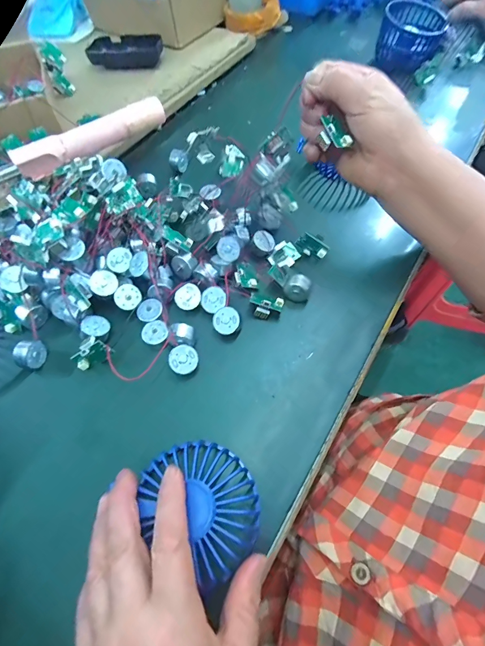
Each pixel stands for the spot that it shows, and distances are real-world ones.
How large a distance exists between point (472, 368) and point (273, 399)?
922 mm

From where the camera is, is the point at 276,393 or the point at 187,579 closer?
the point at 187,579

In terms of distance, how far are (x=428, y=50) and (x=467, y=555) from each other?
0.609 metres

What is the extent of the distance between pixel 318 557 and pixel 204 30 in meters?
0.708

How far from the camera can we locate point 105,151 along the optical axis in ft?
1.197

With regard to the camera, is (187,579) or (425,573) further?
(425,573)

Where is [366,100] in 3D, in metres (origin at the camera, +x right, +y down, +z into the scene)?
(0.093, -0.166, 0.246)

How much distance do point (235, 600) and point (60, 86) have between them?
59.9cm

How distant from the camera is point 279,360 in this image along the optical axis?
0.947 ft

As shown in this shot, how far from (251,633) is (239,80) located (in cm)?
63.7

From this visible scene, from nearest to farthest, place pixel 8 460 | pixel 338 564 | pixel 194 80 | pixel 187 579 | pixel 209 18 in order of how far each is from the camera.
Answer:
pixel 187 579 → pixel 338 564 → pixel 8 460 → pixel 194 80 → pixel 209 18

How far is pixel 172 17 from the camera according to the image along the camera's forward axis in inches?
18.64

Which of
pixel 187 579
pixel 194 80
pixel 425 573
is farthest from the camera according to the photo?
pixel 194 80

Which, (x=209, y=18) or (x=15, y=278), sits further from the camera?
(x=209, y=18)

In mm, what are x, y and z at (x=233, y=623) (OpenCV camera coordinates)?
(-5, 161, 177)

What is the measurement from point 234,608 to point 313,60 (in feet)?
2.380

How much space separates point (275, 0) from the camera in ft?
1.651

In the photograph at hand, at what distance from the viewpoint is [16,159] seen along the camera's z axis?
0.333 meters

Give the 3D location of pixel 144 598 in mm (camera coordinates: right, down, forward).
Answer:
(-49, 139, 167)

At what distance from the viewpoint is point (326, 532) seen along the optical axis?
25.1 cm

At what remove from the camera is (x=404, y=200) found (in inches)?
10.95

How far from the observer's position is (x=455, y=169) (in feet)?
0.882

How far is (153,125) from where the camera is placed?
37.7 centimetres
